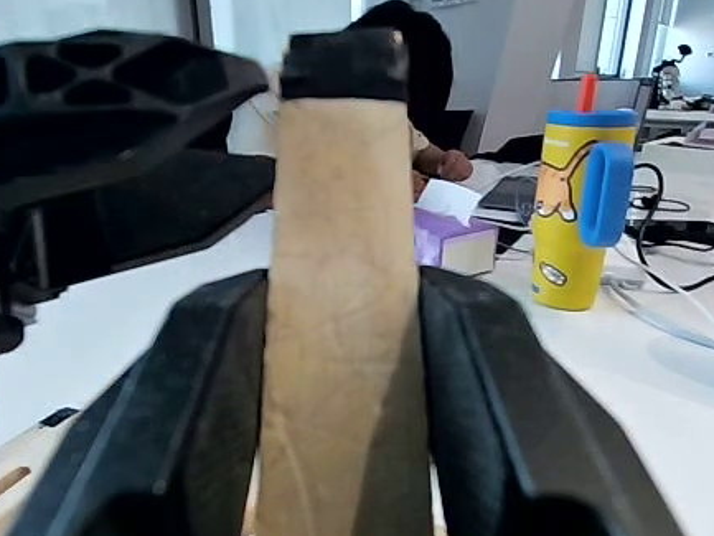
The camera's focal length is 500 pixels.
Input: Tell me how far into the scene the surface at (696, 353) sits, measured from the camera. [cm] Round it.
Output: 48 centimetres
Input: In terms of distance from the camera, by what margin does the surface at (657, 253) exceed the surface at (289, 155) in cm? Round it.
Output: 64 centimetres
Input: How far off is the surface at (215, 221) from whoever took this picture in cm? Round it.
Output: 15 centimetres
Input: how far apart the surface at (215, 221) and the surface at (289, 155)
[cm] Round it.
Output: 6 centimetres
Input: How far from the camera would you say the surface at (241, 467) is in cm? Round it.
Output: 7 centimetres
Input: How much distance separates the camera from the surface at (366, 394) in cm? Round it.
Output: 8 centimetres
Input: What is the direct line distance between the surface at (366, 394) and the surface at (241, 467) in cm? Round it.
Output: 2 centimetres
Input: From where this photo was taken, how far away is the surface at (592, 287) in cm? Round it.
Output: 55 centimetres
